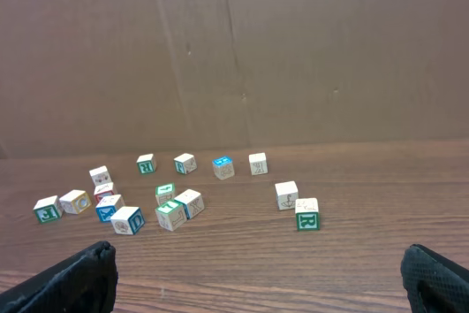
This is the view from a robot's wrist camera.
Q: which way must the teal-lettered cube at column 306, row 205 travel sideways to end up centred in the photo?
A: Left.
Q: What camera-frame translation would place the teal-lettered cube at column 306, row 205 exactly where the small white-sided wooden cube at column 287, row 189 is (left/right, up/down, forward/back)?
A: Left: 22 millimetres, then up: 16 millimetres, then forward: 42 millimetres.
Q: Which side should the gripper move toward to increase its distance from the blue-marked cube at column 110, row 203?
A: Right.
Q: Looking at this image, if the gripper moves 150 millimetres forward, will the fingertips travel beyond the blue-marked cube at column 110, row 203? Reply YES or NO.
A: NO.
